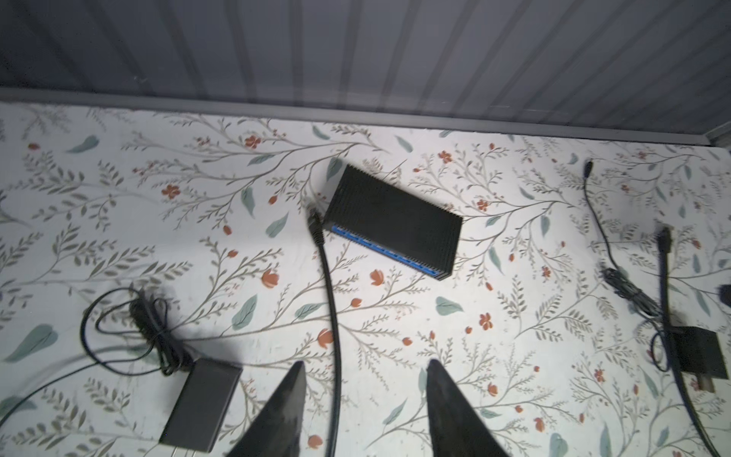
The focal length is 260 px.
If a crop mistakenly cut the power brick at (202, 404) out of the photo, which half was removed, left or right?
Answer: left
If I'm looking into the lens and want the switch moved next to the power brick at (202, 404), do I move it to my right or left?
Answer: right
